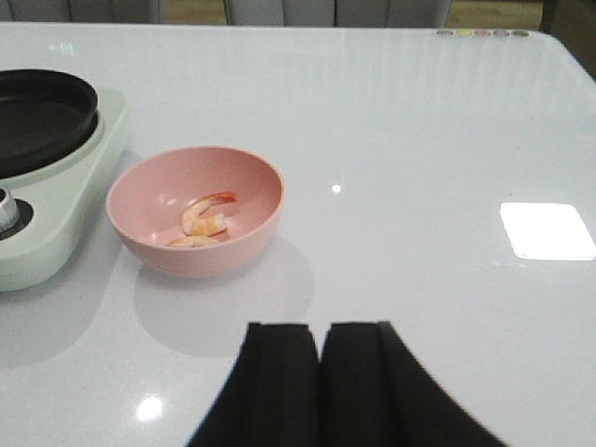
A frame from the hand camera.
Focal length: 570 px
[INFO] the spot at pixel (501,230) camera distance (m): 0.491
[INFO] the spot at pixel (51,175) depth from viewpoint (m): 0.452
[INFO] deeper object, the spot at pixel (261,16) vs the spot at pixel (156,247): spot at pixel (261,16)
[INFO] distance from camera to the spot at pixel (246,44) (m): 0.806
